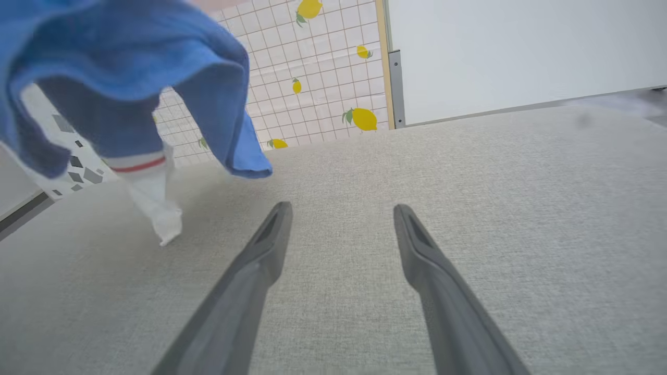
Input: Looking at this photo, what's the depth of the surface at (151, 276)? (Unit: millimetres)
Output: approx. 240 mm
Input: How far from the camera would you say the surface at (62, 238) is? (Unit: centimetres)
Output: approx. 34.2 cm
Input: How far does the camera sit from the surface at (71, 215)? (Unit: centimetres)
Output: approx. 40.7 cm
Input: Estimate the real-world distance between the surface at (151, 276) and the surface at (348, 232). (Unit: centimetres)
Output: approx. 19.3 cm
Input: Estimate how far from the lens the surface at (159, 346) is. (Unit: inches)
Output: approx. 7.2 in
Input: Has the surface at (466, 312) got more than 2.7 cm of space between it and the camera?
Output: yes
